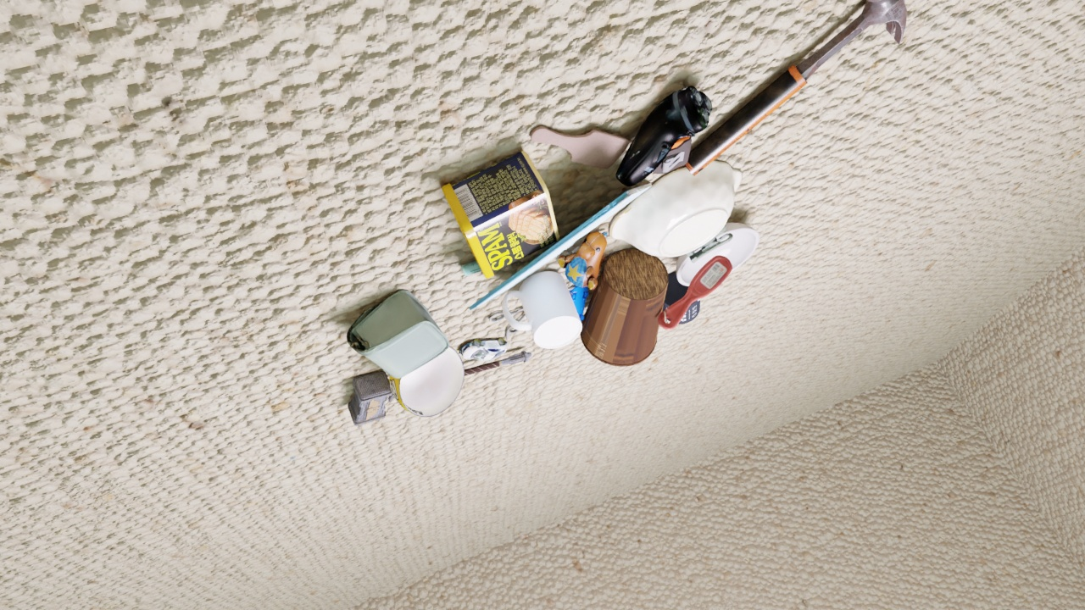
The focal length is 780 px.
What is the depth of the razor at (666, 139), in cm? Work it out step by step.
Opposite edges: (693, 86), (633, 185)
Actual size parallel to the image plane ≈ 13.8 cm
Size in the image = √((693 − 633)² + (185 − 86)²) = 116 px
Depth = focal length × actual size / size in the image = 780 × 13.8 / 116 = 92.8 cm
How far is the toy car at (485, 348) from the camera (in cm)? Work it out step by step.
Opposite edges: (457, 351), (507, 349)
Actual size parallel to the image plane ≈ 8.2 cm
Size in the image = √((507 − 457)² + (351 − 349)²) = 50 px
Depth = focal length × actual size / size in the image = 780 × 8.2 / 50 = 127.9 cm
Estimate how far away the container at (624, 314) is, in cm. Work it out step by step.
Opposite edges: (637, 249), (612, 365)
Actual size parallel to the image plane ≈ 19.0 cm
Size in the image = √((637 − 612)² + (365 − 249)²) = 119 px
Depth = focal length × actual size / size in the image = 780 × 19.0 / 119 = 124.5 cm
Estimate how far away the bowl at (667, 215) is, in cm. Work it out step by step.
Opposite edges: (638, 249), (733, 167)
Actual size parallel to the image plane ≈ 18.2 cm
Size in the image = √((733 − 638)² + (249 − 167)²) = 125 px
Depth = focal length × actual size / size in the image = 780 × 18.2 / 125 = 113.6 cm
